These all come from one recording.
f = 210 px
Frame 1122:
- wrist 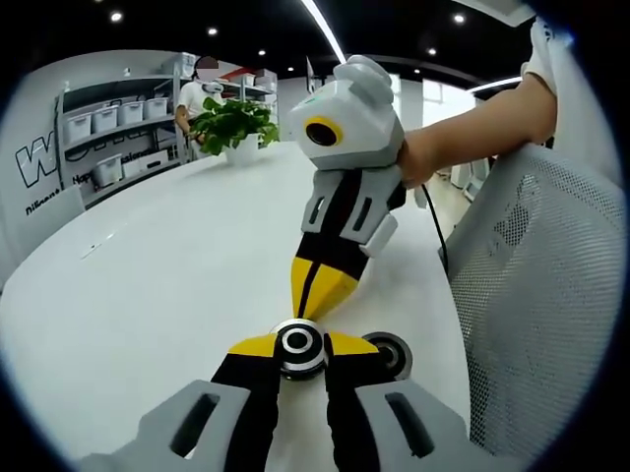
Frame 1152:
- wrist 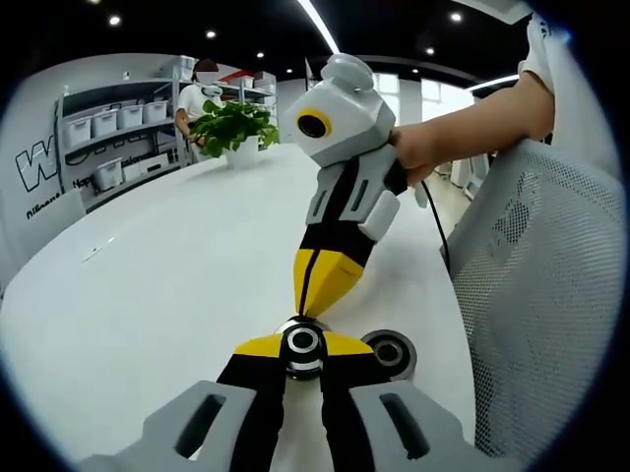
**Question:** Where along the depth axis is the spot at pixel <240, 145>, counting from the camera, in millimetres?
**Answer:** 713 millimeters

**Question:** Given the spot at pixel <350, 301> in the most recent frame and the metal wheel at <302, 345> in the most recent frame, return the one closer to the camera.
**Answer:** The metal wheel at <302, 345> in the most recent frame

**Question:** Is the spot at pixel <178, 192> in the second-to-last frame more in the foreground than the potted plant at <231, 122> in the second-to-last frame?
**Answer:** Yes

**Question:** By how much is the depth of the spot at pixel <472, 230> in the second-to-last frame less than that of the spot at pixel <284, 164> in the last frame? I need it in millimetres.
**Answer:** 569 millimeters

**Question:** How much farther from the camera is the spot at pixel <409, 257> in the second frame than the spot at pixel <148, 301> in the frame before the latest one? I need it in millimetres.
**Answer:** 65 millimeters

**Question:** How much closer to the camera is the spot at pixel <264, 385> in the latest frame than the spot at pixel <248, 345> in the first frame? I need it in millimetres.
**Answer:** 28 millimeters

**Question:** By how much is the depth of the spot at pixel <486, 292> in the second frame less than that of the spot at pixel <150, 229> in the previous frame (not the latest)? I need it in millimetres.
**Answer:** 162 millimeters

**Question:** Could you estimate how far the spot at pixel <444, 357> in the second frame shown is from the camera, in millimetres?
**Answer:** 115 millimeters

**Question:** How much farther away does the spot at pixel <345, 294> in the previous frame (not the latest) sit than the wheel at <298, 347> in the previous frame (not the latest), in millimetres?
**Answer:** 27 millimeters

